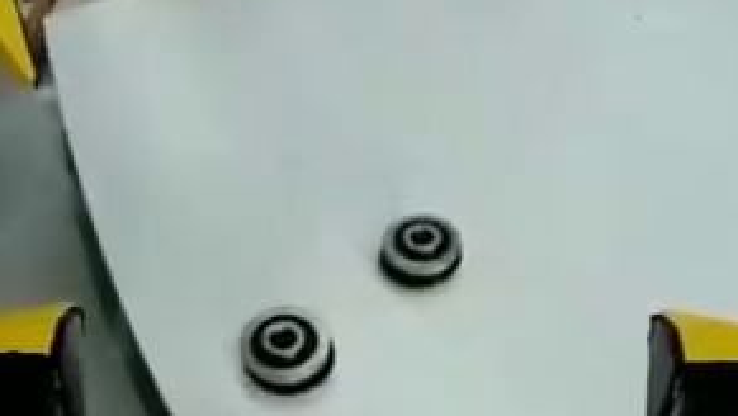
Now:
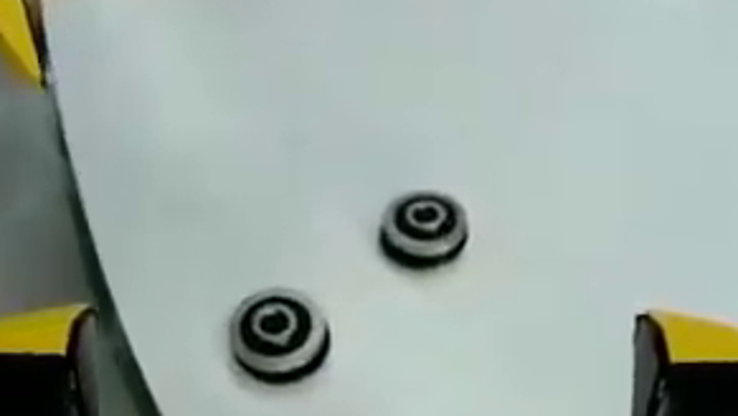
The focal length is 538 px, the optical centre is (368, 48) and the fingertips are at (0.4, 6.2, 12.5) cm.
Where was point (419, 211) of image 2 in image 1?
[416, 234]
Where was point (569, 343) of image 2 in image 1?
[561, 358]
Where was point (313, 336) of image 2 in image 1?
[319, 350]
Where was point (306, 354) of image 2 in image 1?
[313, 366]
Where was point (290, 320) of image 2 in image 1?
[298, 336]
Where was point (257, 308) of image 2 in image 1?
[266, 325]
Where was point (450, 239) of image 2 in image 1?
[445, 260]
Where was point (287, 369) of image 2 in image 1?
[296, 380]
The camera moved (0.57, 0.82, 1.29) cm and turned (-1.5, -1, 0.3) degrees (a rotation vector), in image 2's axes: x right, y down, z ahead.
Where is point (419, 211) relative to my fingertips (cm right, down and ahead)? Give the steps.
Same point in image 1: (416, 234)
Lens distortion: small
Corrected for the turn = (416, 234) rotated by (1.5, 1, -0.3) degrees = (426, 218)
Shift in x = 426 - 419 = 7 px, too small to triangulate
Depth: about 26.0 cm
Right of the camera: about 2.6 cm
Down from the camera: about 8.2 cm
Offset = (right, down, depth) - fingertips = (2.6, 8.2, 26.0) - (0.4, 6.2, 12.5) = (2.2, 2.0, 13.5) cm
Would the fingertips close on that exact spot? no
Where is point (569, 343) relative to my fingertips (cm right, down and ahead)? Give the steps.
Same point in image 1: (561, 358)
Lens distortion: too large to triangulate
Depth: about 20.4 cm
Right of the camera: about 9.1 cm
Down from the camera: about 13.3 cm
Offset = (right, down, depth) - fingertips = (9.1, 13.3, 20.4) - (0.4, 6.2, 12.5) = (8.7, 7.1, 7.9) cm
Would the fingertips close on that exact spot? no
